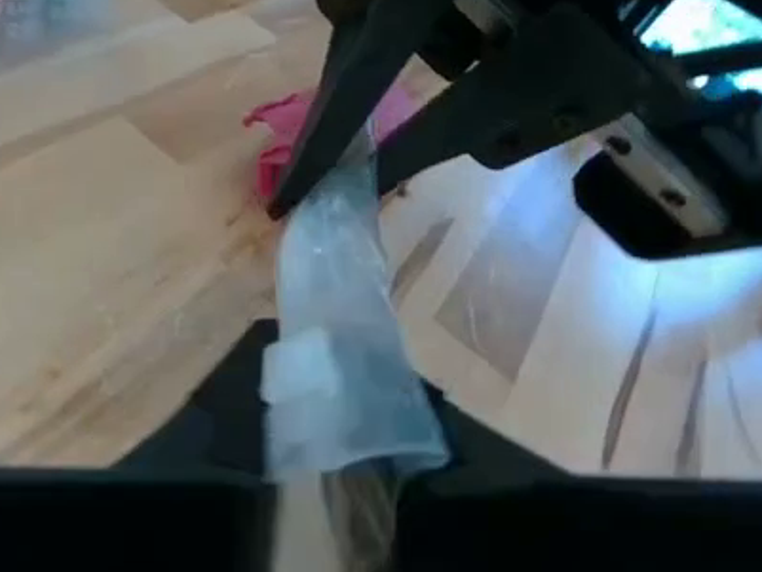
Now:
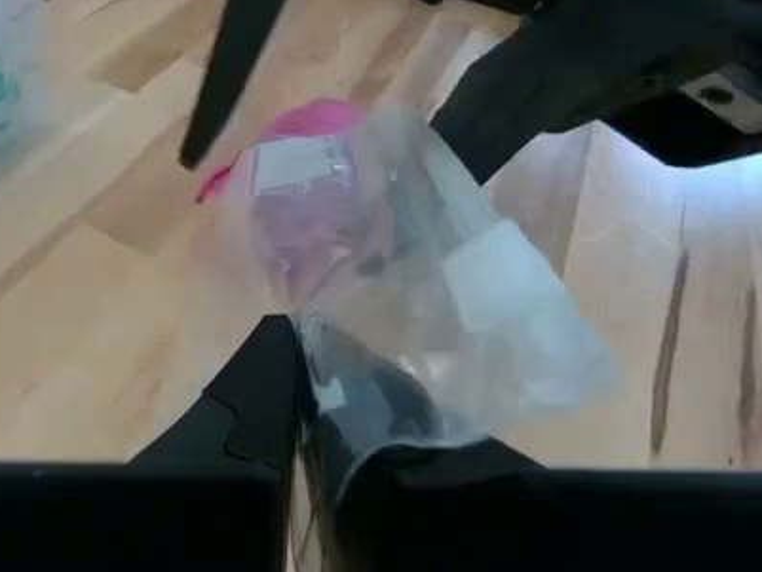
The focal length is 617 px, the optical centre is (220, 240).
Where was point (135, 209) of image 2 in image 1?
[173, 121]
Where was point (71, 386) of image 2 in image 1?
[84, 251]
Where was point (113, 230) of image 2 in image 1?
[148, 131]
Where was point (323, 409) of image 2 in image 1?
on the gripper
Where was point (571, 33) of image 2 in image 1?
moved
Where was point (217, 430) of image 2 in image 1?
on the gripper
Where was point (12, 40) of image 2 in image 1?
out of view
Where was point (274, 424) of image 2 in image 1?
on the gripper
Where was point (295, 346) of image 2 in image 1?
on the gripper
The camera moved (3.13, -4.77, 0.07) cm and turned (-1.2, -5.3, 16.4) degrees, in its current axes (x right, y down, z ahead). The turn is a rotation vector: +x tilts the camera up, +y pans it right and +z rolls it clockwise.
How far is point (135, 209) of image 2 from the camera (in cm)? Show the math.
Match in image 1: (173, 121)
Lens distortion: small
With the camera's turn undone = (173, 121) rotated by (1.2, 5.3, -16.4) degrees = (196, 118)
Parallax in y = 118 - 209 = -91 px
Pixels from centre = 118 - 240 = -122 px
Depth = (focal length · move down - pixels from centre · move ahead) / parallax = (617 · (-4.77) - (-122) · 0.07) / (-91) = (-2943.09 - (-8.54)) / (-91) = -2934.55 / (-91) = 32.2 cm
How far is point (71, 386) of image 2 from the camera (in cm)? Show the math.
Match in image 1: (84, 251)
Lens distortion: small
With the camera's turn undone = (84, 251) rotated by (1.2, 5.3, -16.4) degrees = (149, 267)
Parallax in y = 267 - 386 = -119 px
Pixels from centre = 267 - 240 = 27 px
Depth = (focal length · move down - pixels from centre · move ahead) / parallax = (617 · (-4.77) - 27 · 0.07) / (-119) = (-2943.09 - 1.89) / (-119) = -2944.98 / (-119) = 24.7 cm
